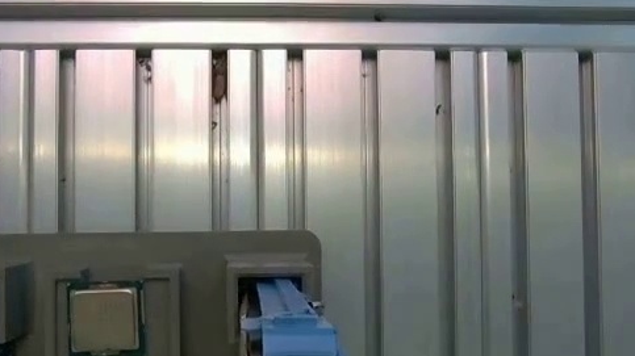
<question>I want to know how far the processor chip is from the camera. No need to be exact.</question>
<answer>249 millimetres</answer>
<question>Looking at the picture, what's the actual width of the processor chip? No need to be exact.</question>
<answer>33 millimetres</answer>
